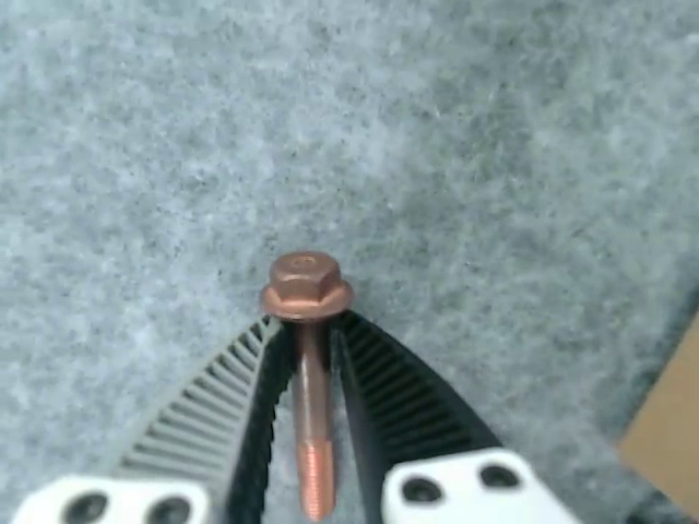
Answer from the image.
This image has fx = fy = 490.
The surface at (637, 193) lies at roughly 0.120 m from the camera.
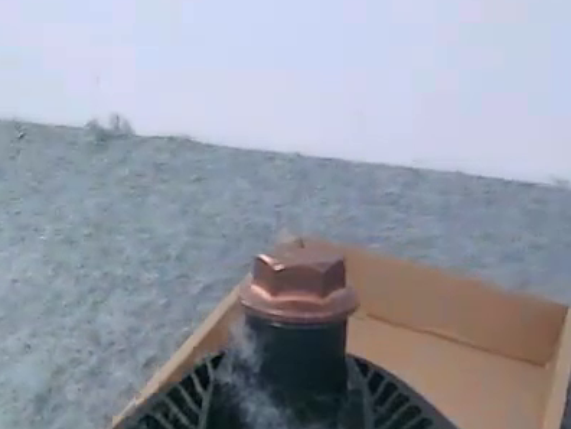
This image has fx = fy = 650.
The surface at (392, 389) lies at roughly 0.107 m from the camera.
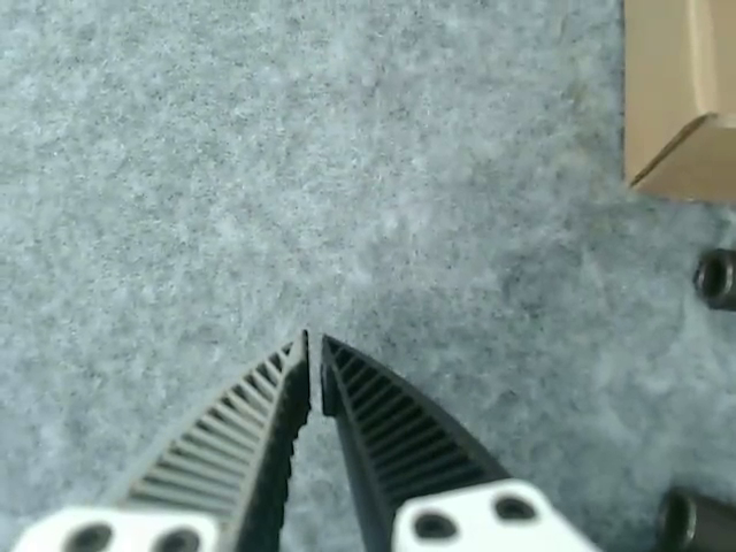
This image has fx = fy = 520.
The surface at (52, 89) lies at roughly 0.183 m from the camera.
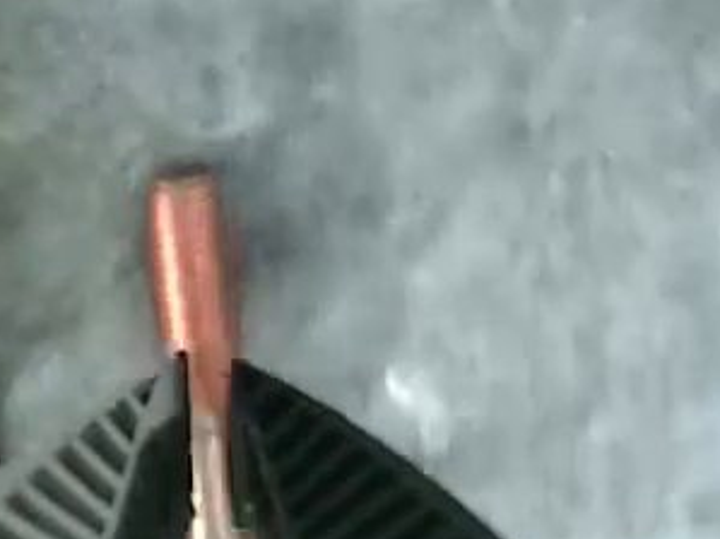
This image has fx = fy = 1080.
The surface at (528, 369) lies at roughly 0.140 m from the camera.
